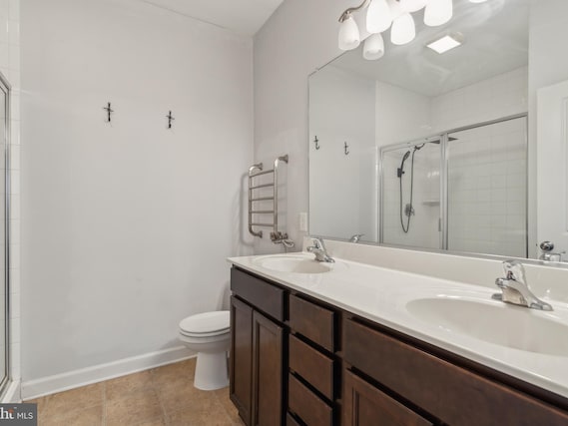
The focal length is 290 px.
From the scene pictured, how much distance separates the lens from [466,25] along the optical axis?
110 centimetres

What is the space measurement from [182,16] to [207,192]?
1340 mm

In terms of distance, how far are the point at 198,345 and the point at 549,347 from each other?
1.63 m

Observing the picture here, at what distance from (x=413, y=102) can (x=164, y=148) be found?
5.61ft

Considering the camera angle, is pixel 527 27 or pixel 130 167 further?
pixel 130 167

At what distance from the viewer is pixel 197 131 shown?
2290 mm

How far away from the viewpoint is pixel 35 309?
1787mm

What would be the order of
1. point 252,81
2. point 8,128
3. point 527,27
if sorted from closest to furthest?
1. point 527,27
2. point 8,128
3. point 252,81

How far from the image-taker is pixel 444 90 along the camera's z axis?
1.17 m

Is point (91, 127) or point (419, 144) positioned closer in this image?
point (419, 144)

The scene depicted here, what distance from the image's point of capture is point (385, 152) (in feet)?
4.66

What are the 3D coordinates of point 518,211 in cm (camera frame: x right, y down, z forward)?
(77, -1, 95)

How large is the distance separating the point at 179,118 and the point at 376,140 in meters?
1.51

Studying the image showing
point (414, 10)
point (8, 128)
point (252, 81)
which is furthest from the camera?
point (252, 81)

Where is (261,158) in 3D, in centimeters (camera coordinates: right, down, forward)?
(-19, -46, 243)

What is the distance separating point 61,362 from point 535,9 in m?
2.87

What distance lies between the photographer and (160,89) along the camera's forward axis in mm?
2148

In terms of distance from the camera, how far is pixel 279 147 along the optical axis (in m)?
2.18

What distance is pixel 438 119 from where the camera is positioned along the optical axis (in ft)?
3.91

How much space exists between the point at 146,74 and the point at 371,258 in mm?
1994

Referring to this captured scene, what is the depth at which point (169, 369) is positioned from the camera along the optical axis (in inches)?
82.0

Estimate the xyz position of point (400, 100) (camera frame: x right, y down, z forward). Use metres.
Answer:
(0.55, -0.53, 1.35)

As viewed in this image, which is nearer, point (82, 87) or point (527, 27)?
point (527, 27)
